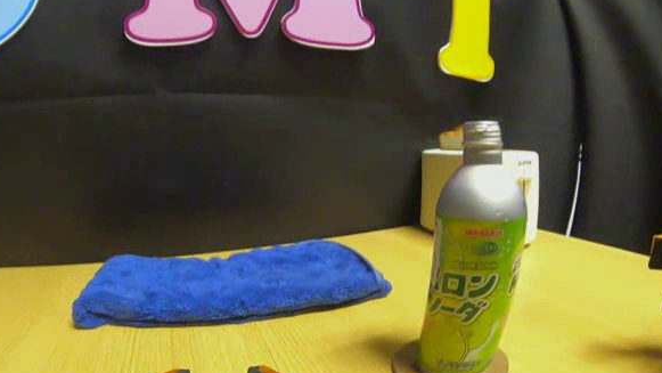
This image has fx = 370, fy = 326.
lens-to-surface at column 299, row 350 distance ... 10.9 inches.
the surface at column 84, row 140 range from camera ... 15.2 inches.
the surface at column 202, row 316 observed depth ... 11.9 inches.
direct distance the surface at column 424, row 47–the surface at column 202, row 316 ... 22.0 inches.
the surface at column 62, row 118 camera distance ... 14.4 inches.
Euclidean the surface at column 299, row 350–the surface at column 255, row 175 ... 11.8 inches.
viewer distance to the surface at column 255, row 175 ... 19.9 inches.
